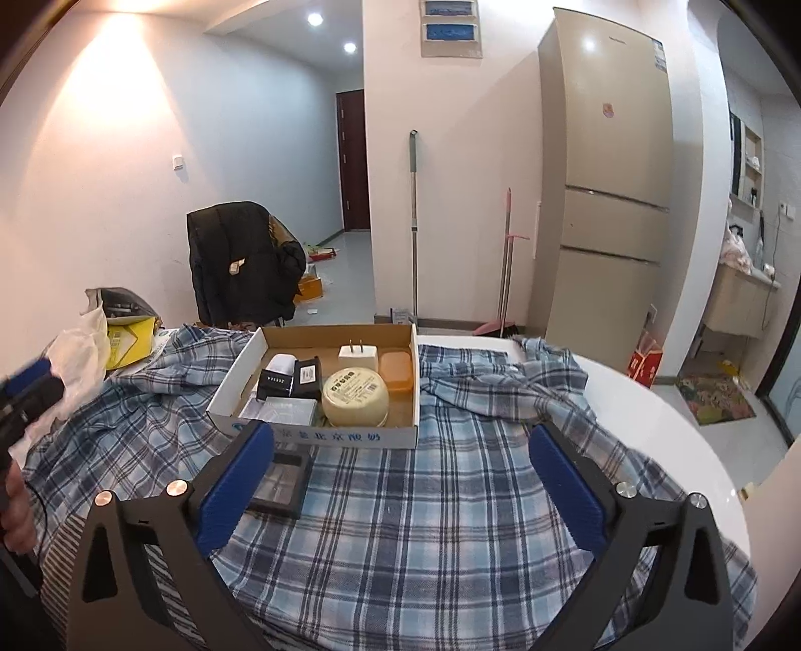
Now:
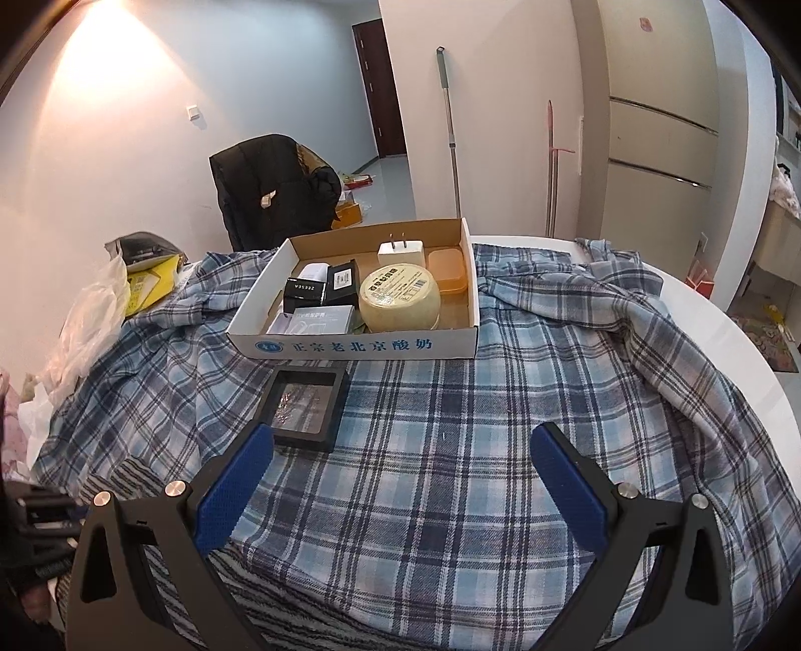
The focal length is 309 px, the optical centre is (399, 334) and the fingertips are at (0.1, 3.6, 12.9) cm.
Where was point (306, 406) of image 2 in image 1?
[276, 480]
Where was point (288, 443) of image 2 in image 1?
[262, 510]
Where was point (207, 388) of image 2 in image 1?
[188, 457]
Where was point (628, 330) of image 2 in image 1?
[549, 423]
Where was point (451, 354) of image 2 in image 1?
[396, 445]
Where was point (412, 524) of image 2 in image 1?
[364, 575]
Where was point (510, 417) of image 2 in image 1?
[443, 496]
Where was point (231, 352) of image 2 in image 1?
[207, 426]
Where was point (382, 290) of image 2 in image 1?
[341, 391]
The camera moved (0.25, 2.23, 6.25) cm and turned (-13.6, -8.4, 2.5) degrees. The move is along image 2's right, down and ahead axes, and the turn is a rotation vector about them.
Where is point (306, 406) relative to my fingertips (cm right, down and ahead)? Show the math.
Match in image 1: (276, 480)
Lens distortion: too large to triangulate
Depth ≈ 24.6 cm
Right of the camera ≈ -7.8 cm
Down from the camera ≈ 6.0 cm
Offset = (right, down, depth) − fingertips = (-7.8, 6.0, 24.6) − (0.1, 3.6, 12.9) = (-7.9, 2.4, 11.7) cm
Would closing now pinch that exact spot? no
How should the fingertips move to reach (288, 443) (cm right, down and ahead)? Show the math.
Match in image 1: (262, 510)
Lens distortion: too large to triangulate
Depth ≈ 21.6 cm
Right of the camera ≈ -8.5 cm
Down from the camera ≈ 8.4 cm
Offset = (right, down, depth) − fingertips = (-8.5, 8.4, 21.6) − (0.1, 3.6, 12.9) = (-8.6, 4.8, 8.7) cm
Would closing now pinch that exact spot? no
